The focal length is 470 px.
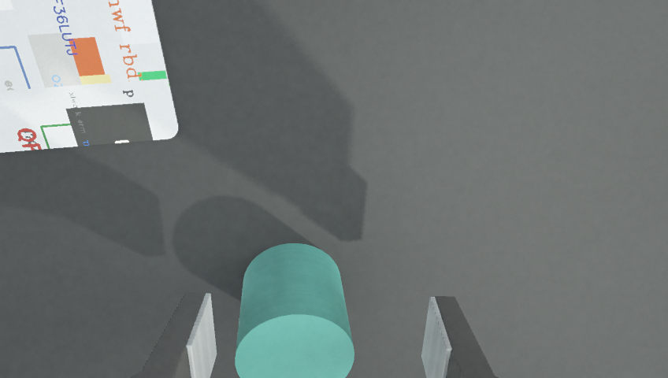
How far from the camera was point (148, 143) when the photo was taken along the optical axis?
0.125 meters

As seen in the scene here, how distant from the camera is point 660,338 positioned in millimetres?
183

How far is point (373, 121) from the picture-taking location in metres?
0.129

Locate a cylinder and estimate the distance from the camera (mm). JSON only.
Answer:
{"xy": [293, 316], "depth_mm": 117}

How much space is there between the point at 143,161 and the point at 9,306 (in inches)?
2.66

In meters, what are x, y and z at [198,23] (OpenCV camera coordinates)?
(-0.033, -0.040, 0.113)

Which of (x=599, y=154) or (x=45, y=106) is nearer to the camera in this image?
(x=45, y=106)

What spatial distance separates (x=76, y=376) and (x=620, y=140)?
0.192 meters

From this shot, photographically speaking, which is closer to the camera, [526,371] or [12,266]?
[12,266]

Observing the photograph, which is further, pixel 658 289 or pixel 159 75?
pixel 658 289

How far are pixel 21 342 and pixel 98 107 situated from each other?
8.8 cm

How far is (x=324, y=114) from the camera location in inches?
4.98

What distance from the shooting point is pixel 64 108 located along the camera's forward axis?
0.387ft

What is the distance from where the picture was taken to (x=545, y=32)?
0.123m

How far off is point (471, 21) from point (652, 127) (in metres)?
0.068

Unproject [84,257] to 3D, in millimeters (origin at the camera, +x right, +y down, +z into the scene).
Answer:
(-74, 21, 139)

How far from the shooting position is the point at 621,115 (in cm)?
13.6

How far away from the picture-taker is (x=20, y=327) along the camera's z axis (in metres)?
0.148
